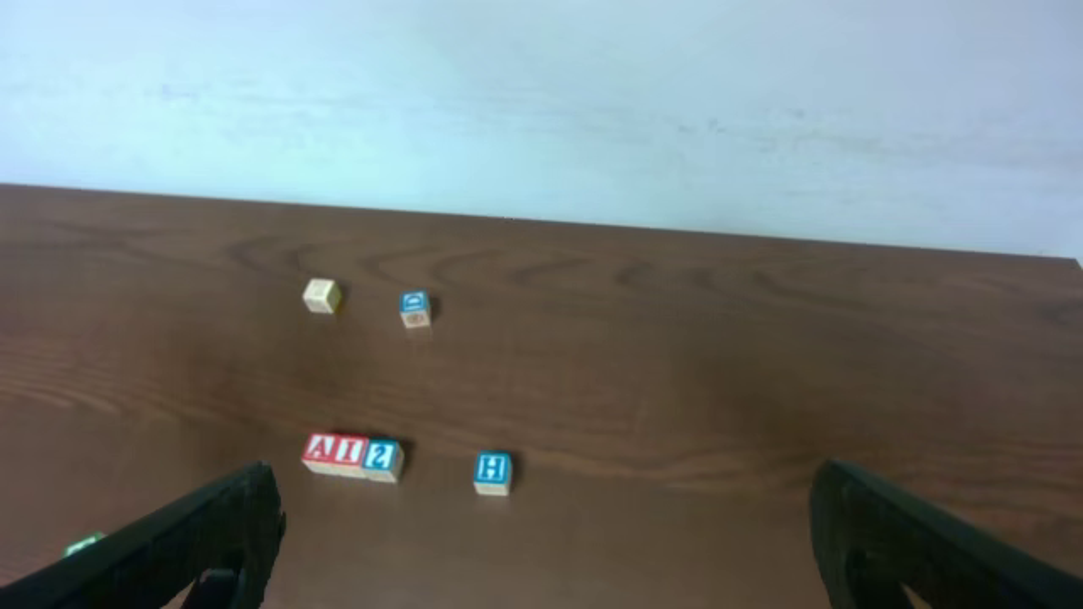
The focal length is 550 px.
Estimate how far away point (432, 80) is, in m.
0.654
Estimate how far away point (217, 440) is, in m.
0.575
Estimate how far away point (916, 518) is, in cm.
6.9
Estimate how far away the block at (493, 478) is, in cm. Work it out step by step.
Real span ≈ 3.8 cm
Edges: (493, 452), (493, 494)
Span in the image = 494 - 452 = 42 px
Distance from the camera = focal length * real span / span in the image = 550 * 3.8 / 42 = 49.8 cm
